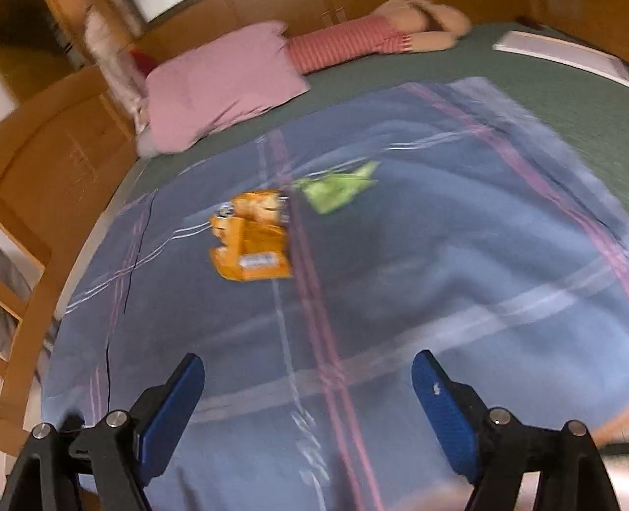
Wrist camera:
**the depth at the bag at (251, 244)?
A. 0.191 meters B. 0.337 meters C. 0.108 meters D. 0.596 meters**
B.

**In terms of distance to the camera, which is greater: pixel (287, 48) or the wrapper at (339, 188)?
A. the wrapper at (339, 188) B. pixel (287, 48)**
B.

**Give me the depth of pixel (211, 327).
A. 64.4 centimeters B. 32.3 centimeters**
B.

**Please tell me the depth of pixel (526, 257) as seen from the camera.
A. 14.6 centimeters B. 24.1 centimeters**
B.

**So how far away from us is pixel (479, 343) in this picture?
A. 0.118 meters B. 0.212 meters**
B.

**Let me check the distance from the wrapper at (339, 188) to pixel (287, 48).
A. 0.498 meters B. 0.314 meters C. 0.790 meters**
C.

